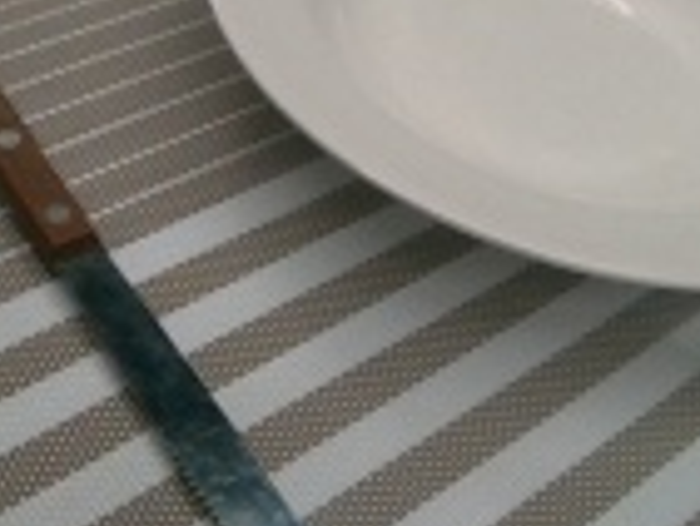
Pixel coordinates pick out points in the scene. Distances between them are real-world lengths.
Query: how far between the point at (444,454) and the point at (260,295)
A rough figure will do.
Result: About 6cm, straight-line.
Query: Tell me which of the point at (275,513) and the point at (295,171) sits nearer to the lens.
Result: The point at (275,513) is closest.
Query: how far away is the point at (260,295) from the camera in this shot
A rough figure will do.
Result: It's roughly 26cm from the lens.
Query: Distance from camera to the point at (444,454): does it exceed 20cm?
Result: Yes.
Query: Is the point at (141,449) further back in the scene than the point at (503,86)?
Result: No.
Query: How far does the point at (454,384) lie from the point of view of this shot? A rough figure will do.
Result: It's about 26cm away.
